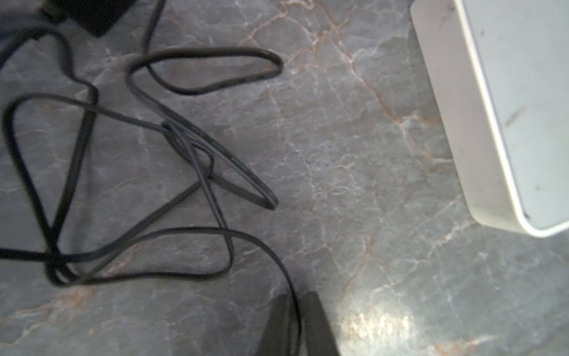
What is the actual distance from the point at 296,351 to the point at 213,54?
0.108 m

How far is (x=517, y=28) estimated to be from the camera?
8.0cm

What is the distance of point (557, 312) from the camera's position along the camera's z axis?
0.103 metres

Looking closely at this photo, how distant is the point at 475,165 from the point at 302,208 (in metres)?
0.074

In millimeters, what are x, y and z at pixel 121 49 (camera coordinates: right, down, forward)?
(-68, -50, 97)

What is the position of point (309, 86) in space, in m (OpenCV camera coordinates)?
(0.011, -0.038, 0.100)

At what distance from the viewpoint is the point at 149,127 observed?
97mm

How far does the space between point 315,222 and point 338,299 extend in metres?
0.034

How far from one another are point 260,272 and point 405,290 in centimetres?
6.7

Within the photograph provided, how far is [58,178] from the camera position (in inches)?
3.78

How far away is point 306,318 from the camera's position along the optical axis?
3.11 inches

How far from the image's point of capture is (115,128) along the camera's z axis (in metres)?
0.097

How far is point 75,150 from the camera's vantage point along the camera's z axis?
9.5 centimetres

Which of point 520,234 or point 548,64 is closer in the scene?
point 548,64

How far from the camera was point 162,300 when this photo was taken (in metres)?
0.097

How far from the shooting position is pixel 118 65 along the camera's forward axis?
0.318ft

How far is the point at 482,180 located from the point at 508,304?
62 millimetres

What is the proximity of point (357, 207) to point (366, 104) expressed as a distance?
43 mm

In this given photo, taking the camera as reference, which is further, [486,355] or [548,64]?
[486,355]

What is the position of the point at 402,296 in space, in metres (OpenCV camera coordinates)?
(0.054, 0.051, 0.100)

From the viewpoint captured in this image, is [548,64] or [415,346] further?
[415,346]
